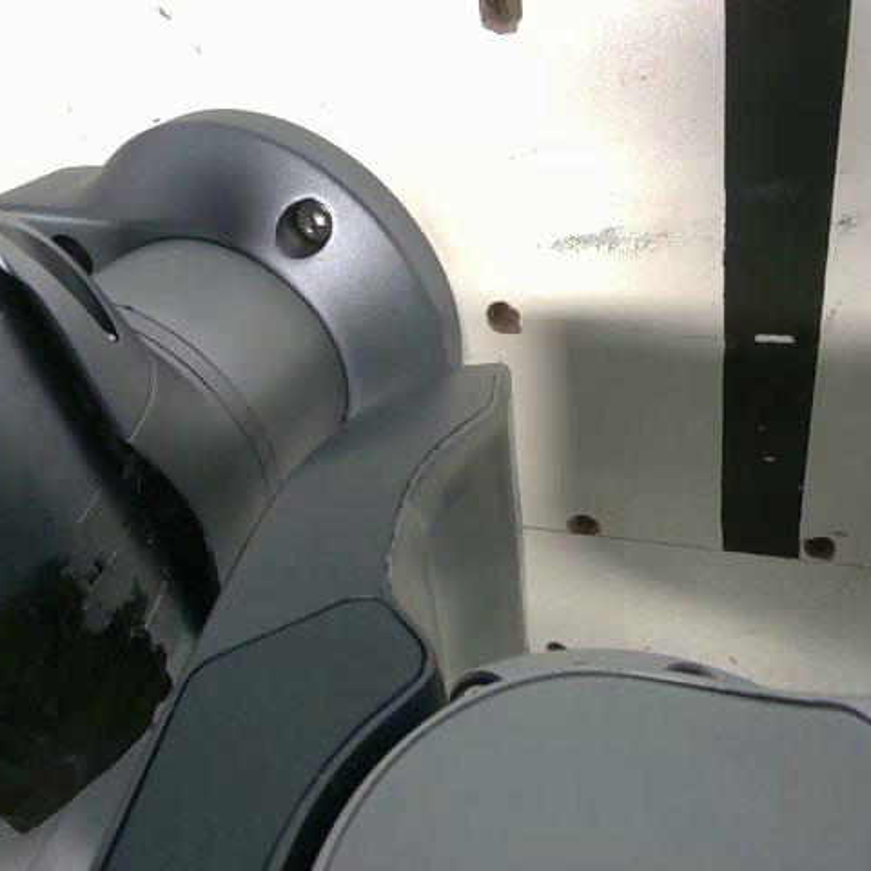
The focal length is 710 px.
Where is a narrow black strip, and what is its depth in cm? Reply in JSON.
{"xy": [784, 44], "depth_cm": 12.1}
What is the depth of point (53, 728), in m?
0.105
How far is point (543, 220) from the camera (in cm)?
15.4
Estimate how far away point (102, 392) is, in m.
0.107
